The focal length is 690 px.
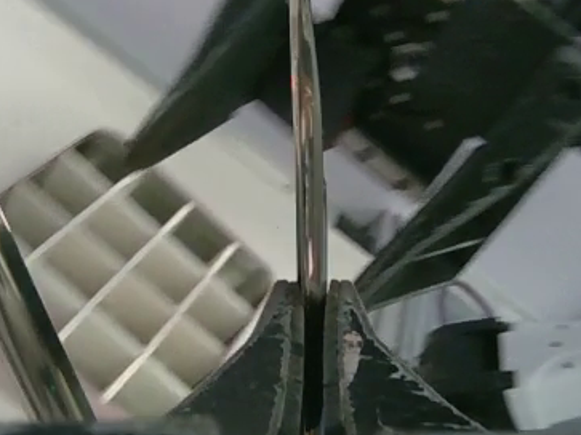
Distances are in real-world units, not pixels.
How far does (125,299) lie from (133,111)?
25.0 centimetres

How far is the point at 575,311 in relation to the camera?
825mm

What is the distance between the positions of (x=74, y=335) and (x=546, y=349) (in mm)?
300

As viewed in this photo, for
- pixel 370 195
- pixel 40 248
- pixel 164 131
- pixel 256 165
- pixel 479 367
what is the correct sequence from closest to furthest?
pixel 164 131 → pixel 40 248 → pixel 479 367 → pixel 256 165 → pixel 370 195

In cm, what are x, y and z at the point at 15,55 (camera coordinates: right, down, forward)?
(-23.3, -13.8, 59.6)

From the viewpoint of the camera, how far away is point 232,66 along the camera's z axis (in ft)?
0.819

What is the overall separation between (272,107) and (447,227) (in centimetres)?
9.8

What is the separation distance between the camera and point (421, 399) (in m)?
0.083

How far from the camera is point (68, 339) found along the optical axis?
1.339 ft

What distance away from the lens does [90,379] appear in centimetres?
40.5

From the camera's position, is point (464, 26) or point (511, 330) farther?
point (511, 330)

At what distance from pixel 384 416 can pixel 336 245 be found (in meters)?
0.631

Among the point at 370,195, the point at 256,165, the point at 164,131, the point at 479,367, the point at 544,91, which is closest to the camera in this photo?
the point at 544,91

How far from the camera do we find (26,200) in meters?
0.456

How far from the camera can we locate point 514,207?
0.769 feet

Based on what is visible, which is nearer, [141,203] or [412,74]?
[412,74]

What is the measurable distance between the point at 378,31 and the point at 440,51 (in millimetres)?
31

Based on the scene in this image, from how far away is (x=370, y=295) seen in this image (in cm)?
22.5

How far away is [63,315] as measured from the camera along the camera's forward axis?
0.419 metres

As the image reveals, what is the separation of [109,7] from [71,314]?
42.4cm

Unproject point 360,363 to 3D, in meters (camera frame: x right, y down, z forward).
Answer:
(0.010, 0.020, 0.096)

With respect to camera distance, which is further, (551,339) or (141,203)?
(141,203)

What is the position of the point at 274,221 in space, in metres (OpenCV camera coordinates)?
(-0.015, 0.004, 0.674)
